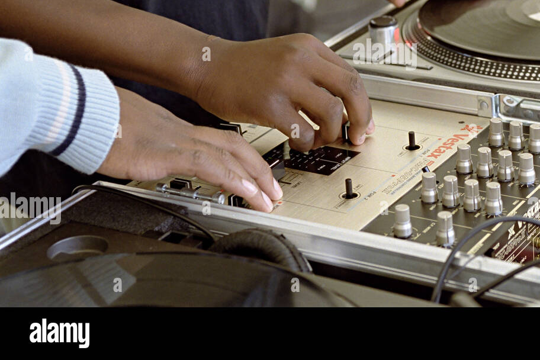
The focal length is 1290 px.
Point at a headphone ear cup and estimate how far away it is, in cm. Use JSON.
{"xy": [262, 248], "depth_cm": 94.9}
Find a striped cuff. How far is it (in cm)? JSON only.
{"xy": [74, 113], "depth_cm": 95.0}
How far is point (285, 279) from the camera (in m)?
0.878
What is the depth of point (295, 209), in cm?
105.6
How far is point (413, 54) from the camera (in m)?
1.326
